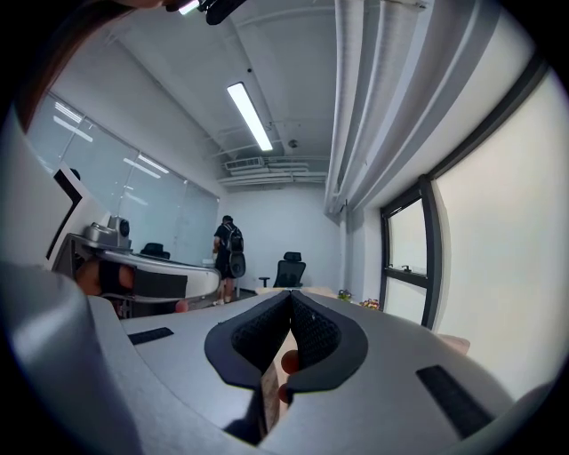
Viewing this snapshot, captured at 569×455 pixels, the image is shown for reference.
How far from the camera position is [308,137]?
2322mm

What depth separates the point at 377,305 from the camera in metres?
0.570

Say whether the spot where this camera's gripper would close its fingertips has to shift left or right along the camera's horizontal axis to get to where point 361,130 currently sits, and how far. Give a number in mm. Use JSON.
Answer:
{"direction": "right", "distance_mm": 520}

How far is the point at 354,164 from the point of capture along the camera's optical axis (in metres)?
1.180

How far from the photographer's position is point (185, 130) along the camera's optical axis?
194.7 cm

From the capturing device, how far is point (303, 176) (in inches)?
110.92

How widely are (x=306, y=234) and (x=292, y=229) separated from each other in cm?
33.8

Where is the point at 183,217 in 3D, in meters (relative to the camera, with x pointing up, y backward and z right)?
(0.174, -2.288, -2.183)

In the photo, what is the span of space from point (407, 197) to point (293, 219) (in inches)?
89.25

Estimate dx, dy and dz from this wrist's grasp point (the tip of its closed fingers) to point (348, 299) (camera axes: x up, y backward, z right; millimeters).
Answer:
(-434, -682, 389)

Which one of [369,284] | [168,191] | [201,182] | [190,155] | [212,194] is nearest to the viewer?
[369,284]

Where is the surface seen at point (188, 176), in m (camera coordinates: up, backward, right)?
(1.017, -2.264, -2.122)

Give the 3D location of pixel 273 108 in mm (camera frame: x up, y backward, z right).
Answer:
(1878, -1739, -289)

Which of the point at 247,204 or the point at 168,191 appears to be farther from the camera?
the point at 247,204

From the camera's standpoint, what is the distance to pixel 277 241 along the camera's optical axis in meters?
3.037

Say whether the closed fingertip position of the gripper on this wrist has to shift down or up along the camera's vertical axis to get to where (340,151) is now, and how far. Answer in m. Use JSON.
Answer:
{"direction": "up", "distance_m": 0.698}

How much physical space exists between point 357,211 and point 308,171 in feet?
4.244

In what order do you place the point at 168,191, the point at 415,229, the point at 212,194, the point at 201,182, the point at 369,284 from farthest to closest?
the point at 212,194 > the point at 201,182 > the point at 168,191 > the point at 369,284 > the point at 415,229

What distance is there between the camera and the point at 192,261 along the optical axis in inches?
96.81

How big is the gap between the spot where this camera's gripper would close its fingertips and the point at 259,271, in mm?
3145

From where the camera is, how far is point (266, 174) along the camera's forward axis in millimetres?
2850

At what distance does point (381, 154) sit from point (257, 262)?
3005mm

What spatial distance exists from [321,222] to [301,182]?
1107mm

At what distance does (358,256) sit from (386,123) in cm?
176.9

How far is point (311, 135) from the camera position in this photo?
226.5 centimetres

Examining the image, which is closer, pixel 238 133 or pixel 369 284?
pixel 369 284

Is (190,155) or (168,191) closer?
(168,191)
